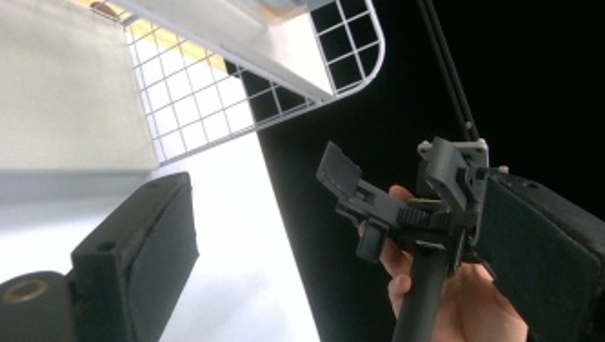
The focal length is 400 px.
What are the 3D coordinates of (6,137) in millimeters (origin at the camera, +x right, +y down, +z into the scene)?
(-194, -22, 253)

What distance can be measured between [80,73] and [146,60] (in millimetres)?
99

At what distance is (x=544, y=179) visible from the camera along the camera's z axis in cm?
108.4

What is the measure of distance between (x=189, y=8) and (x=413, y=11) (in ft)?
4.010

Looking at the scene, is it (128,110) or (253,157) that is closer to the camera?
(128,110)

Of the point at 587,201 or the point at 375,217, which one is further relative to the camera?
the point at 587,201

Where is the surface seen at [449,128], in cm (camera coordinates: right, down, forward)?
(43.6, -12.7, 117.4)

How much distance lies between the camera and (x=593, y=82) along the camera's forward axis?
104.7 centimetres

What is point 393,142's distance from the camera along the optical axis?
1220 mm

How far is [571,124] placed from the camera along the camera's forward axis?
1.064 m

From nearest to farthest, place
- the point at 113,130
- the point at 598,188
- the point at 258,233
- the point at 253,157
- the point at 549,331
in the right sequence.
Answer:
1. the point at 549,331
2. the point at 113,130
3. the point at 258,233
4. the point at 253,157
5. the point at 598,188

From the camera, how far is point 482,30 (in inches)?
45.30

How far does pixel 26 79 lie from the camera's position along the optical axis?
27.7 centimetres

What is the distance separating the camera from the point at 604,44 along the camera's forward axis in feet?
3.406

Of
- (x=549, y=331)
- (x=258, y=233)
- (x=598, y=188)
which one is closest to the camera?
(x=549, y=331)

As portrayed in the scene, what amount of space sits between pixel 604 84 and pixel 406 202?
1058mm

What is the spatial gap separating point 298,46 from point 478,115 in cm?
102.3

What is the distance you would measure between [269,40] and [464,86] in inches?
42.76

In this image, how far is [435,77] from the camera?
119.4 cm

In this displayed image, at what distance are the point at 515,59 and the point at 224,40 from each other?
1.165 m

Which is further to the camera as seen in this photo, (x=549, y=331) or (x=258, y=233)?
(x=258, y=233)

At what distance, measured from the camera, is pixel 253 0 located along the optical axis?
0.577ft

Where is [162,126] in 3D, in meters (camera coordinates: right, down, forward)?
(-0.148, -0.047, 0.414)
